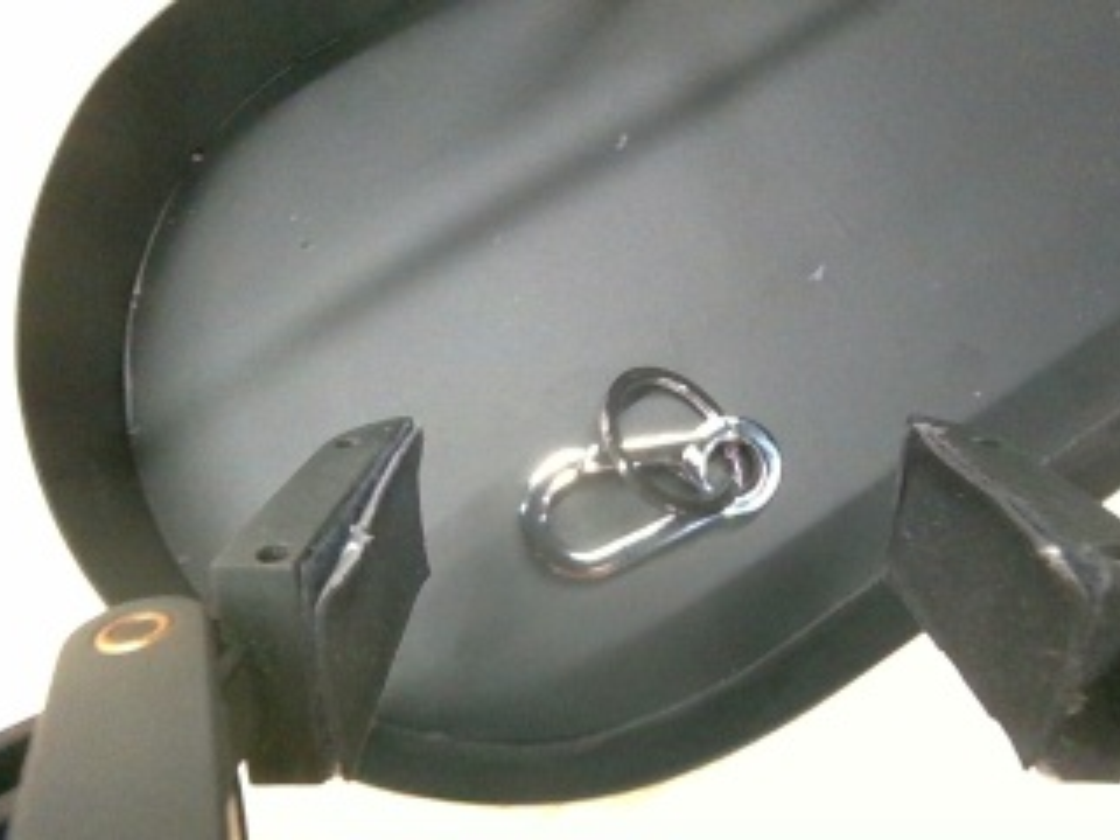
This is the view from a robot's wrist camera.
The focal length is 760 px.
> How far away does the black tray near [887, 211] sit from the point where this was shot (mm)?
approximately 157 millimetres
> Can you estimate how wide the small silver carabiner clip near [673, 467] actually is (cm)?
approximately 3.0 centimetres
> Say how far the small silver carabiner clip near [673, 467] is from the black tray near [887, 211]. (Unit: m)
approximately 0.071 metres
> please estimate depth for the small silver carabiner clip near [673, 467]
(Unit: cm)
approximately 14.5 centimetres
